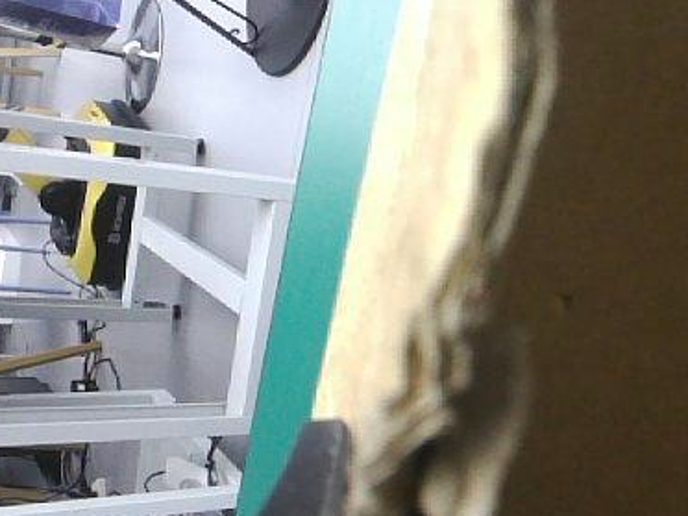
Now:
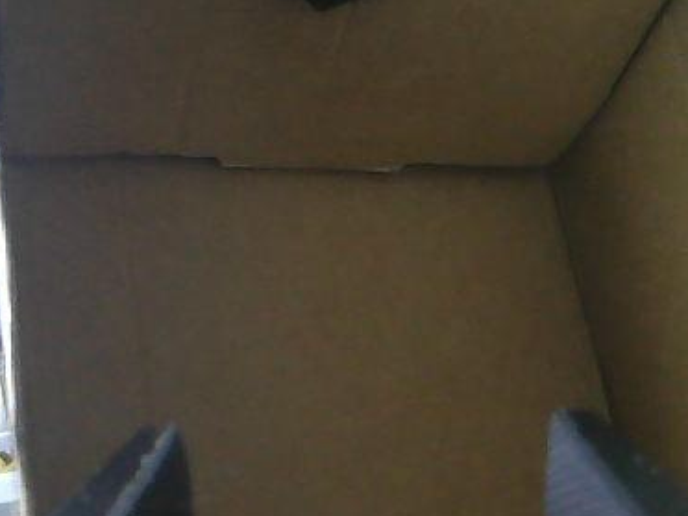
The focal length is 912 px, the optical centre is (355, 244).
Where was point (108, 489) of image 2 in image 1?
on the gripper
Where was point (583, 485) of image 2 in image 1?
on the gripper
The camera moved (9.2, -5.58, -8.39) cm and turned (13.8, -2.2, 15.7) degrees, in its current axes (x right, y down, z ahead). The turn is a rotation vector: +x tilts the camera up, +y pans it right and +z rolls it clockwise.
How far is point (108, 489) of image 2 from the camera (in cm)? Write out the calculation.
Same point in image 1: it moves with the camera, so can't triangulate
Estimated depth ≈ 9.7 cm
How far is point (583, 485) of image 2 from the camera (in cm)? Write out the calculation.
Same point in image 1: it moves with the camera, so can't triangulate
Estimated depth ≈ 10.0 cm
